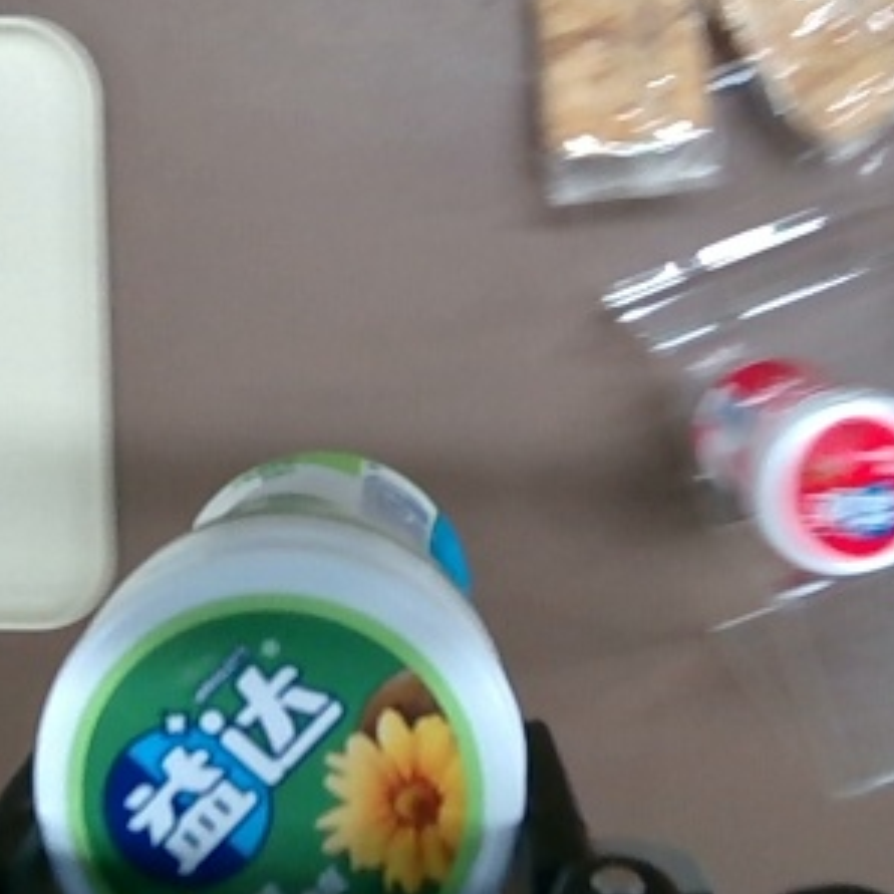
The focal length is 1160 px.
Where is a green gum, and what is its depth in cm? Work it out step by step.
Location: (281, 787)
Opposite edges: (46, 847), (502, 664)
Apparent size = sqrt((502 - 46)**2 + (847 - 664)**2) = 491 px
Actual size ~ 5.3 cm
Distance from the camera = focal length * actual size / apparent size = 1160 * 5.3 / 491 = 12.5 cm
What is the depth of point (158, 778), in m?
0.124
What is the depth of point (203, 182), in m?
0.499
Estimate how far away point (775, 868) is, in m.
0.548
